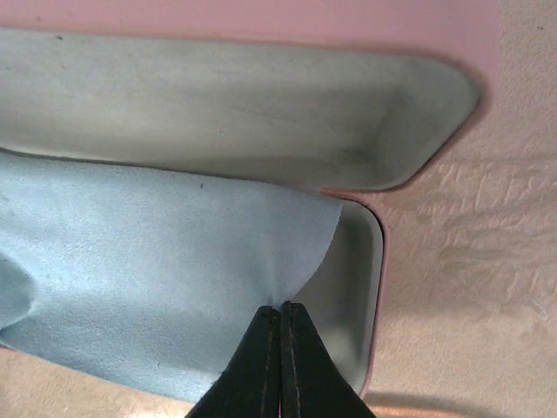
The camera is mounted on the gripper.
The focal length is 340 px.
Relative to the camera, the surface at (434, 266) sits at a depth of 4.5 in.
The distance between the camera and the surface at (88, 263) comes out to 3.8 in.
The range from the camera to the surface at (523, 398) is 4.4 in.
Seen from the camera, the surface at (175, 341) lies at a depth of 3.8 in.
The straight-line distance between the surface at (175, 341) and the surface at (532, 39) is 5.8 in.
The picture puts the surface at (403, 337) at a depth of 4.6 in.
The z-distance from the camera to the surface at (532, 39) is 4.4 in.
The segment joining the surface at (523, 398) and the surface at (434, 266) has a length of 2.0 in.
